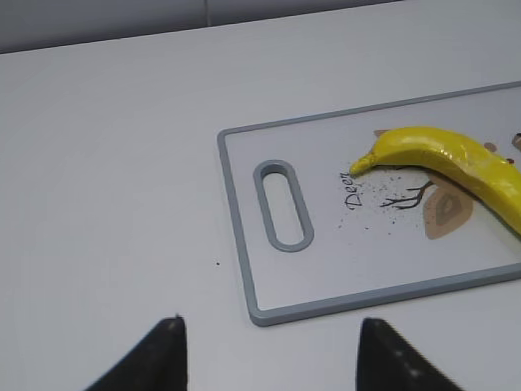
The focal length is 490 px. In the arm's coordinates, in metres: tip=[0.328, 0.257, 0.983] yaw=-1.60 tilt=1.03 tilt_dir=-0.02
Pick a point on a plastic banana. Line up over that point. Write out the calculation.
Plastic banana: pixel (476, 176)
Spot straight below the gripper: below the picture
Offset right in the picture ~ 0.175 m
Offset up in the picture ~ 0.245 m
Picture right, in the arm's axes = (cos(yaw), sin(yaw)) = (cos(-1.60), sin(-1.60)) = (-0.029, -1.000)
Picture up, in the arm's axes = (-sin(yaw), cos(yaw)) = (1.000, -0.029)
Move = offset right * picture right + offset up * picture up = 0.175 * (-0.029, -1.000) + 0.245 * (1.000, -0.029) = (0.240, -0.182) m
New position = tip + move = (0.328, 0.257) + (0.240, -0.182) = (0.568, 0.075) m
Distance to move = sqrt(0.240**2 + (-0.182)**2) = 0.301 m
Lined up before moving (within 0.02 m)? 0.301 >= 0.02, so no
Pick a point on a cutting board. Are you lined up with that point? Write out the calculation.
Cutting board: pixel (242, 229)
Spot straight below the gripper: below the picture
Offset right in the picture ~ -0.024 m
Offset up in the picture ~ 0.215 m
Picture right, in the arm's axes = (cos(yaw), sin(yaw)) = (cos(-1.60), sin(-1.60)) = (-0.029, -1.000)
Picture up, in the arm's axes = (-sin(yaw), cos(yaw)) = (1.000, -0.029)
Move = offset right * picture right + offset up * picture up = -0.024 * (-0.029, -1.000) + 0.215 * (1.000, -0.029) = (0.216, 0.018) m
New position = tip + move = (0.328, 0.257) + (0.216, 0.018) = (0.544, 0.275) m
Distance to move = sqrt(0.216**2 + 0.018**2) = 0.217 m
Lined up (within 0.02 m)? 0.217 >= 0.02, so no
